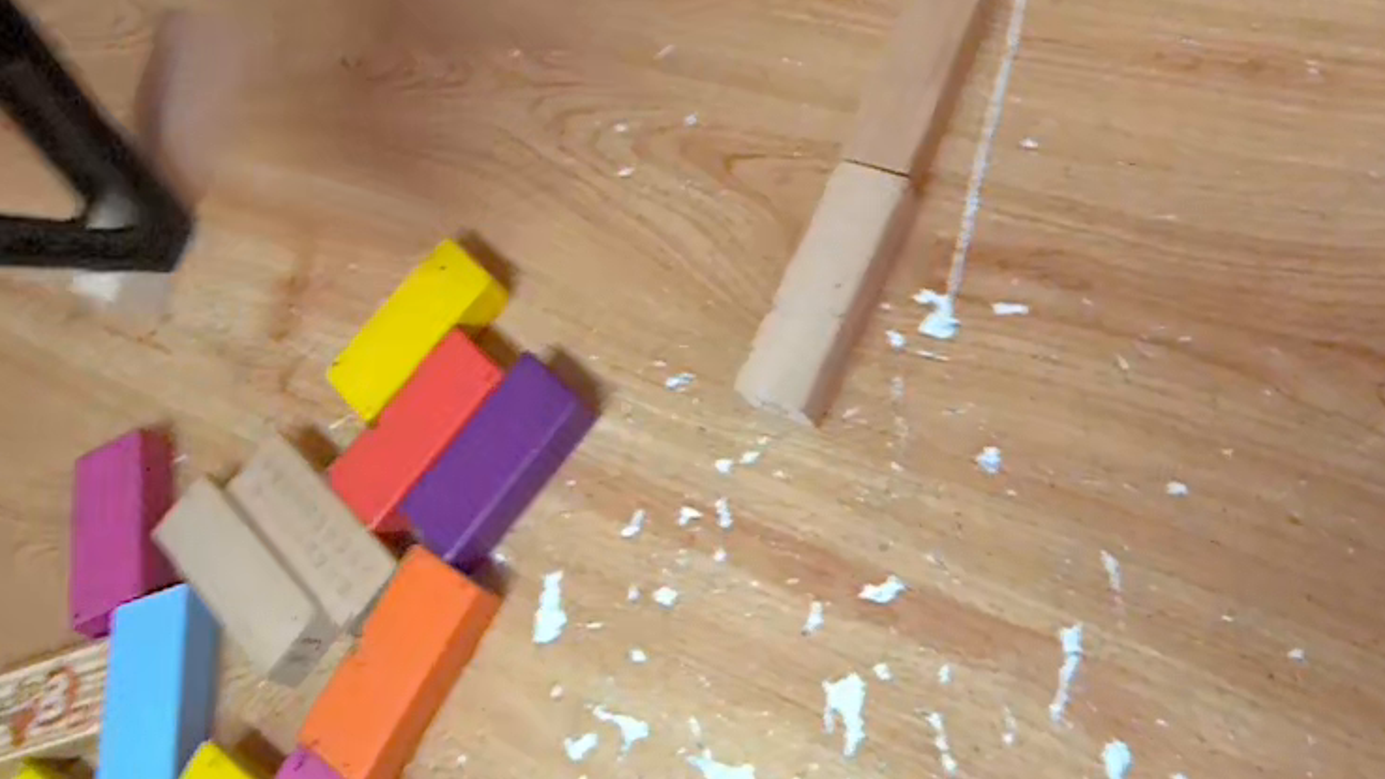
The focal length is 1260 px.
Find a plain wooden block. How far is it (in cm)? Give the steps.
Position in the image: (847, 246)
Opposite edges: (773, 410), (883, 169)
Size in pixels = sqrt((883 - 773)^2 + (410 - 169)^2) = 265 px
Physical size ≈ 7.8 cm
Distance from the camera = focal length * physical size / size in pixels = 1260 * 7.8 / 265 = 37.1 cm
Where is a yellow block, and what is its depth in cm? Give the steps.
Position in the image: (447, 301)
Opposite edges: (346, 403), (482, 267)
Size in pixels = sqrt((482 - 346)^2 + (403 - 267)^2) = 192 px
Physical size ≈ 6.1 cm
Distance from the camera = focal length * physical size / size in pixels = 1260 * 6.1 / 192 = 40.0 cm
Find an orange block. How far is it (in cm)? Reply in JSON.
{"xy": [385, 691], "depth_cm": 36.5}
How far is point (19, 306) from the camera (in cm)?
50.8
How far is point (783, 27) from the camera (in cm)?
44.4
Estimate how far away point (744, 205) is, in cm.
41.5
